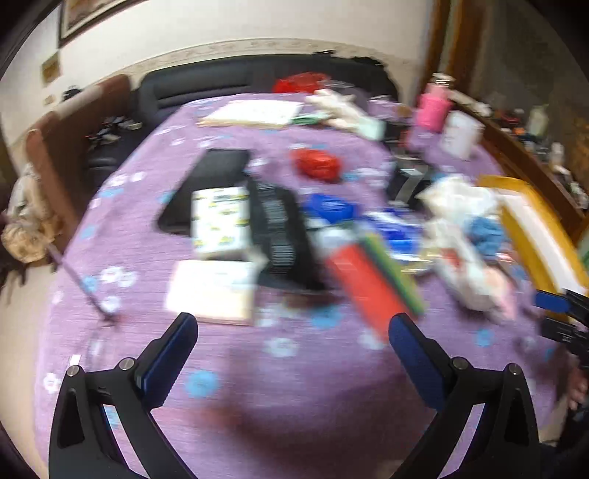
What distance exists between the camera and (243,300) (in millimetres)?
158

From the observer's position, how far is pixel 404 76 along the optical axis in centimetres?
130.0

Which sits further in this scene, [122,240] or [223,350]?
[122,240]

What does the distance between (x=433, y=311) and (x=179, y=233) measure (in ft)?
0.85

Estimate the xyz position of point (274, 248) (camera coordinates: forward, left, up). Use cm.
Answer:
(14.4, 1.2, -0.1)

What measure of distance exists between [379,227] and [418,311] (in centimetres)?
8.4

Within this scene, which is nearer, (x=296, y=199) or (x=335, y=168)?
(x=296, y=199)

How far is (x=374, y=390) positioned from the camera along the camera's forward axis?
5.21 inches

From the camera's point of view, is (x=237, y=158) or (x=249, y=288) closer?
(x=249, y=288)

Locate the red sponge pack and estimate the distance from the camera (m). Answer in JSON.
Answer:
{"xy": [364, 288], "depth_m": 0.158}

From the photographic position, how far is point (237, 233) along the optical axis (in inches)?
7.17

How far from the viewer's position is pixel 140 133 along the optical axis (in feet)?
3.23

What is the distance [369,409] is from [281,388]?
6.5cm

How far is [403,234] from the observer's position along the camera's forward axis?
18.7 cm

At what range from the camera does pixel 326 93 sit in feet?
1.33

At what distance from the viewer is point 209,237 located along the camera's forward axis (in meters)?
0.18

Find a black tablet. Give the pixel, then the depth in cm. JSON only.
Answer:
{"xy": [211, 169], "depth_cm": 27.1}

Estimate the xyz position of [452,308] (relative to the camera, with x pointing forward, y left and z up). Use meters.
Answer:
(0.175, -0.156, -0.059)

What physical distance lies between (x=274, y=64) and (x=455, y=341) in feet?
5.18
